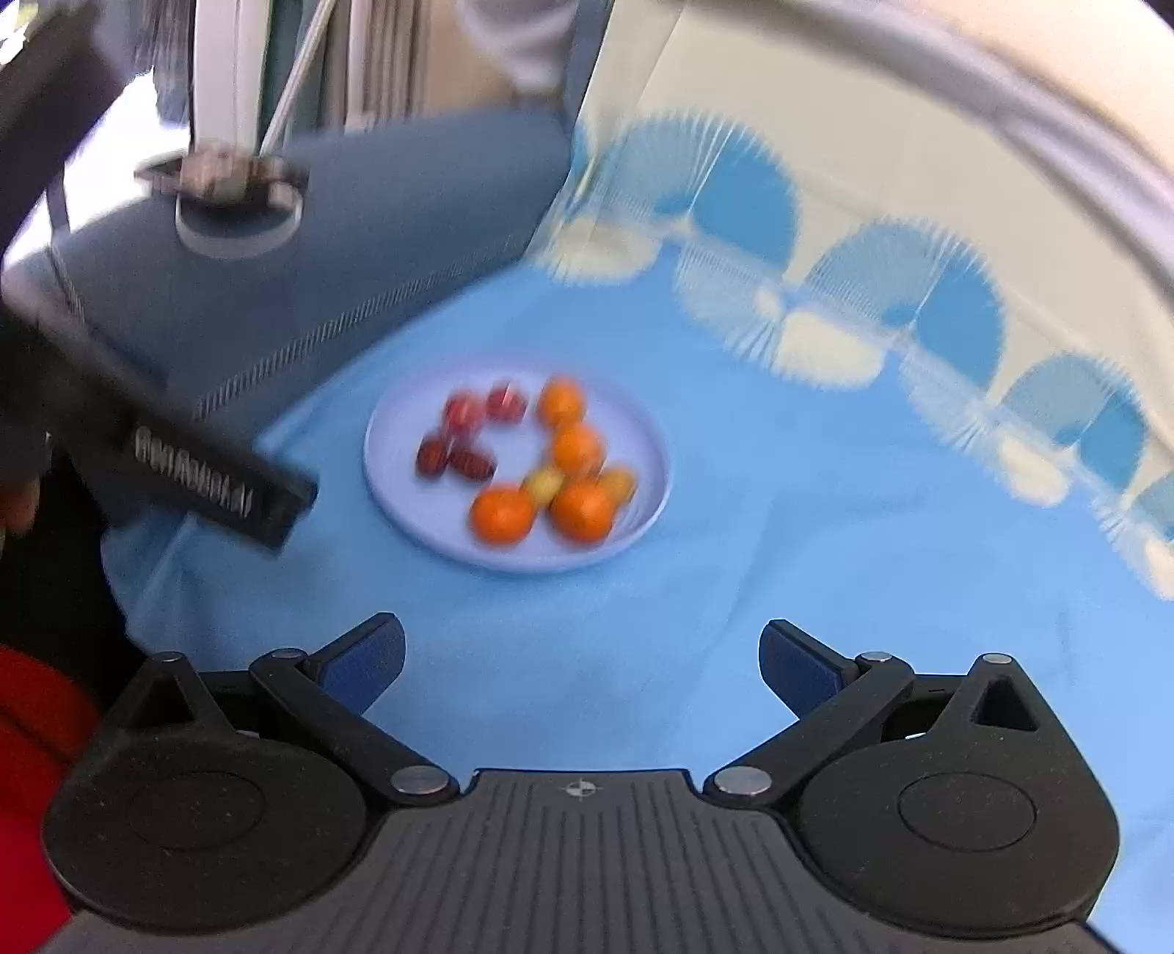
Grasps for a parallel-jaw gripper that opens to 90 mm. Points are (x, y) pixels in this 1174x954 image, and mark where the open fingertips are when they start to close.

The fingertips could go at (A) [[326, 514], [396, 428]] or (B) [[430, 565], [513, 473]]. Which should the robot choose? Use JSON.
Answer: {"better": "B", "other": "finger_hits_object"}

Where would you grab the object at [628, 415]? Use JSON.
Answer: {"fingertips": [[450, 569], [511, 469]]}

